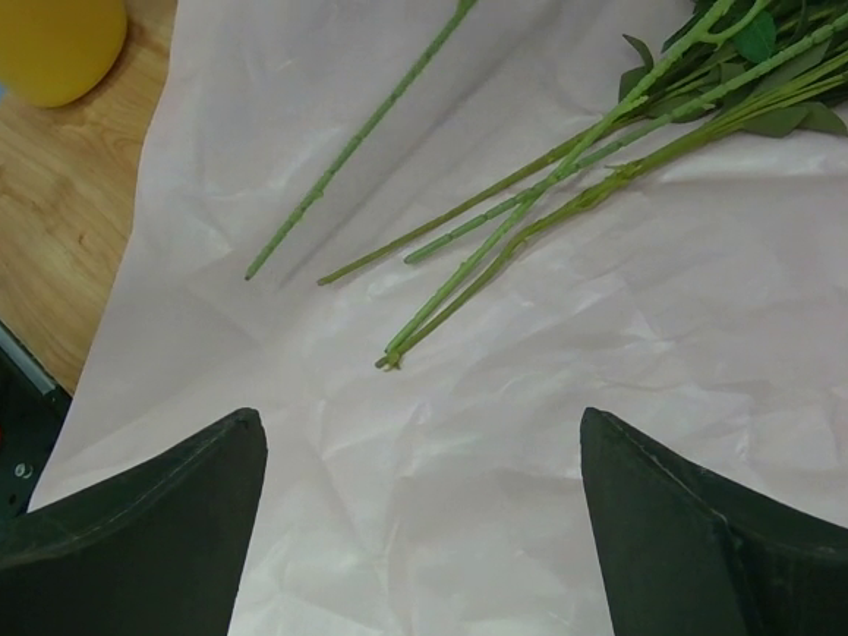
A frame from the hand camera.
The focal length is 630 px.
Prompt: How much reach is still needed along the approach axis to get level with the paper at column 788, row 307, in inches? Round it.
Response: It's 5in.

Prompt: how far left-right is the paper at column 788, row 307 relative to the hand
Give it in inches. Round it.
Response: It's 7in right.

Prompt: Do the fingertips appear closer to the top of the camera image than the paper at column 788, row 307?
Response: No.

